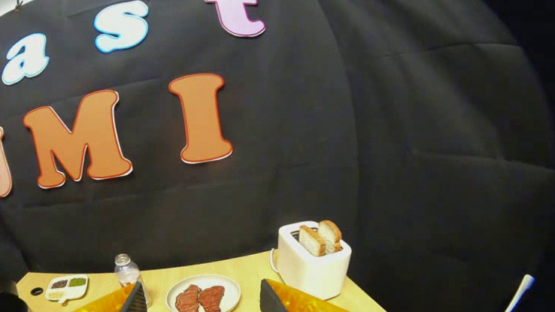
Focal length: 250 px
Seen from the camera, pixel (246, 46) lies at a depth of 68.6 cm.
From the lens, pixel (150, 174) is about 61.2 cm away.
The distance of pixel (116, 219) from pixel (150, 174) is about 20.2 cm.
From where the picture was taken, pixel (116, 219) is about 58.1 cm away.
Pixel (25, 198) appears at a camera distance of 44.4 cm.
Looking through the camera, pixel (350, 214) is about 88.4 cm away.
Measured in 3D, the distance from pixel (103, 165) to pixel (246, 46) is 60.3 cm.
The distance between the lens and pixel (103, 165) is 55.5 cm.
